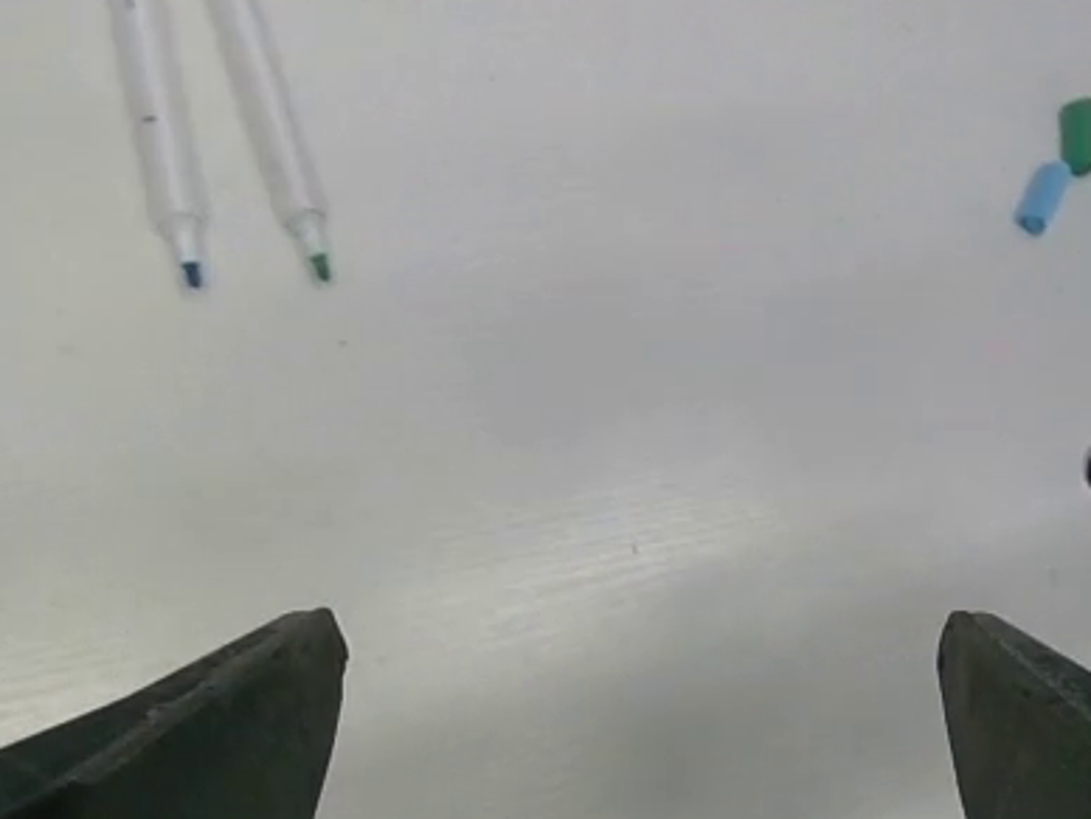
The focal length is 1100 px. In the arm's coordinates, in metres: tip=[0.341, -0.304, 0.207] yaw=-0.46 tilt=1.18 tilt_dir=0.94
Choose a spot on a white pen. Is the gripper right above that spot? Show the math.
White pen: at (246, 46)
Where the gripper would land: (425, 726)
Error right in the picture ≈ -0.068 m
Error up in the picture ≈ 0.202 m
Picture right, in the arm's axes = (cos(yaw), sin(yaw)) = (cos(-0.46), sin(-0.46)) = (0.896, -0.444)
Picture up, in the arm's axes = (-sin(yaw), cos(yaw)) = (0.444, 0.896)
Move = error right · picture right + error up · picture up = -0.068 · (0.896, -0.444) + 0.202 · (0.444, 0.896) = (0.029, 0.211) m
New position = tip + move = (0.341, -0.304) + (0.029, 0.211) = (0.370, -0.093) m
Distance to move = √(0.029² + 0.211²) = 0.213 m
Lined up (within 0.02 m)? 0.213 ≥ 0.02, so no
